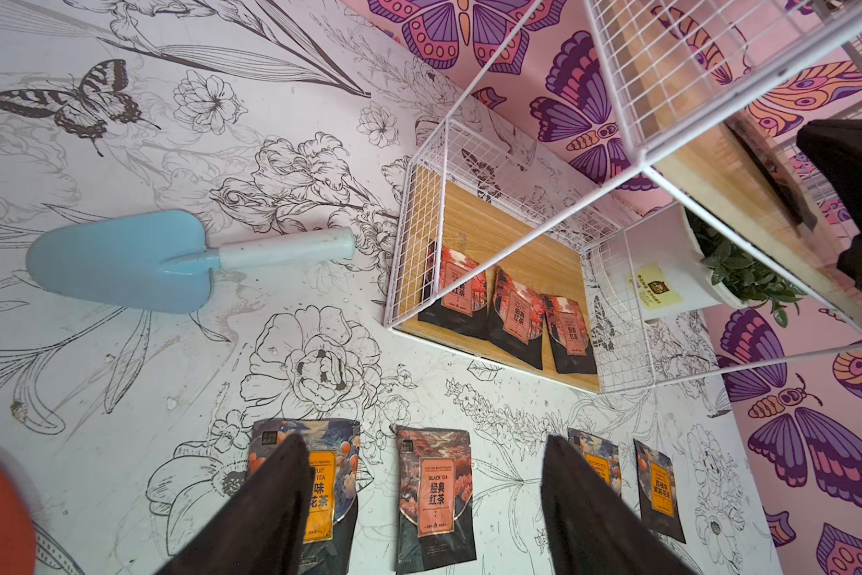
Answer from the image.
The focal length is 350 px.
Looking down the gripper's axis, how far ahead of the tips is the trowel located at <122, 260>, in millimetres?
141
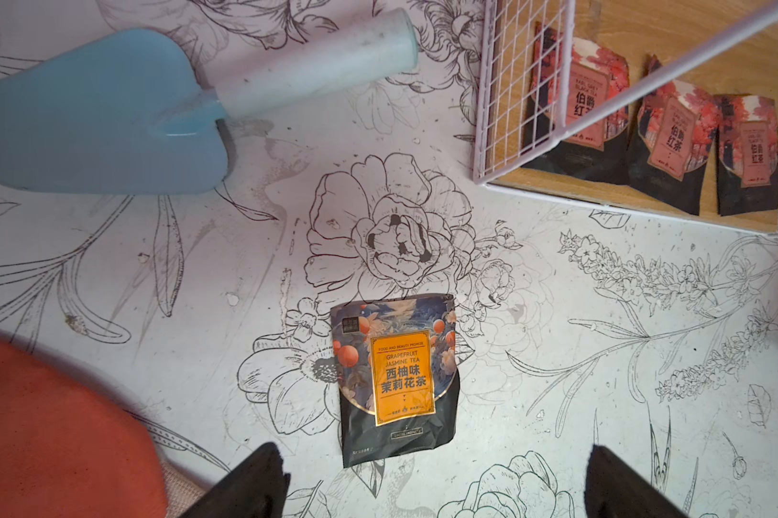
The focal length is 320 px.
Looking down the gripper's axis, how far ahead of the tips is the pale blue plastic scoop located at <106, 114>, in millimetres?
106
